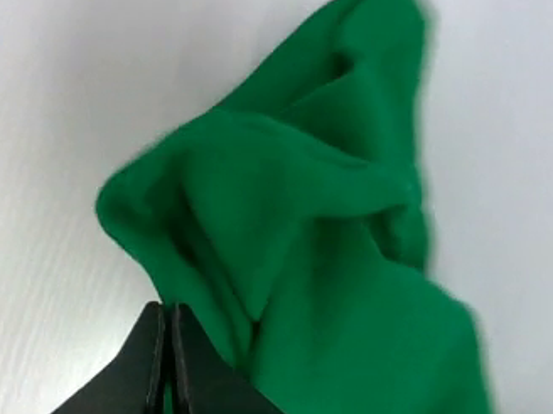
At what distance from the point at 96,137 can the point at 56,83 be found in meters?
0.027

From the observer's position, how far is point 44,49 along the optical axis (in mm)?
262

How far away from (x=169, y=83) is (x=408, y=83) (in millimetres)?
98

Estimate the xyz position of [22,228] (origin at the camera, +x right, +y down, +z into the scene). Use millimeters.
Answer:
(-106, 9, 267)

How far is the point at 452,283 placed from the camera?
0.303m

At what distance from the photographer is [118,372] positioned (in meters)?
0.100

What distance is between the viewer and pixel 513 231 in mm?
306

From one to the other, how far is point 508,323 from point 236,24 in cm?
17.8

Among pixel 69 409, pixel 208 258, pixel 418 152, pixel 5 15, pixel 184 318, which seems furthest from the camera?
pixel 418 152

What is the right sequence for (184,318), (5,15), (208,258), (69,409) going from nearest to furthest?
1. (69,409)
2. (184,318)
3. (208,258)
4. (5,15)

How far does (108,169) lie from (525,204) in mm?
181

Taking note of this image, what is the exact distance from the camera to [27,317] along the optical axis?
270mm

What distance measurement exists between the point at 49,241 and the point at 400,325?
0.145m

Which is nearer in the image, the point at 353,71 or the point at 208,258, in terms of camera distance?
the point at 208,258

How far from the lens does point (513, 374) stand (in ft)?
1.028

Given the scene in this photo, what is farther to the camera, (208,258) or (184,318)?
(208,258)

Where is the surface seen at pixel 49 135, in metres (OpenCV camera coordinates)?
(-0.094, -0.030, 0.266)

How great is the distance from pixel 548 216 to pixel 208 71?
16.2 cm

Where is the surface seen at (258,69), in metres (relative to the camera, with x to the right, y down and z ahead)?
(-0.008, -0.055, 0.271)

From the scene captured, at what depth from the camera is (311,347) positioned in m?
0.217

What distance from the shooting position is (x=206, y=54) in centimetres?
27.5

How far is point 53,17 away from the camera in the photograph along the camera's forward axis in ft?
0.860
